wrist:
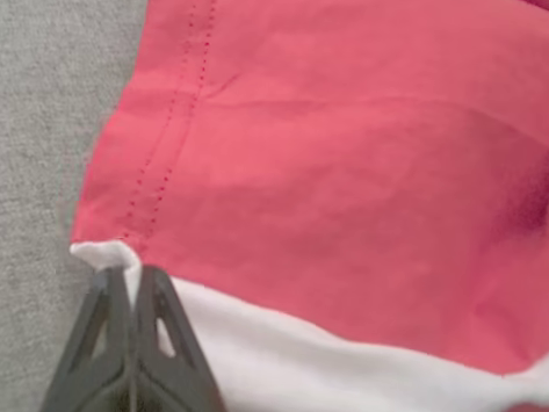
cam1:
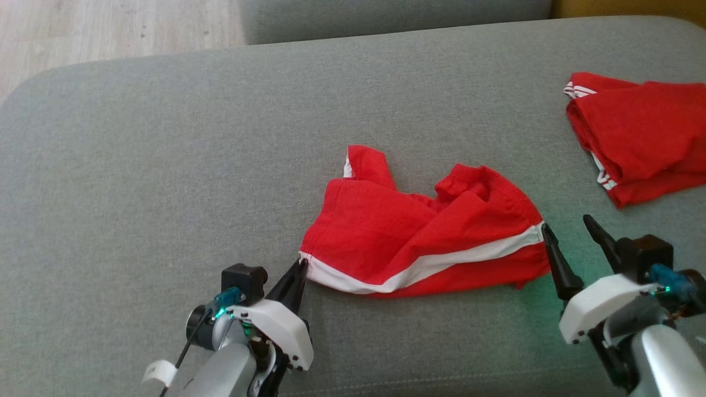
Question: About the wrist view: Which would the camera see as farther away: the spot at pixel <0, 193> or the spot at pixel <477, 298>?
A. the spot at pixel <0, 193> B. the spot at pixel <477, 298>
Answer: B. the spot at pixel <477, 298>

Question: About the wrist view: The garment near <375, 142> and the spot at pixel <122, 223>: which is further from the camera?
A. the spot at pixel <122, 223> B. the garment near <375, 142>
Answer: B. the garment near <375, 142>

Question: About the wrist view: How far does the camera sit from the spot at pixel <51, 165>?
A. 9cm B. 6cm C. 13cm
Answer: C. 13cm

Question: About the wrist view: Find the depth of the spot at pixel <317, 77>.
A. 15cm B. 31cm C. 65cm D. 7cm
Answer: A. 15cm

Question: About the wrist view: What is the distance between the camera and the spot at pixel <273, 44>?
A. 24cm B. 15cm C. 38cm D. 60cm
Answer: B. 15cm

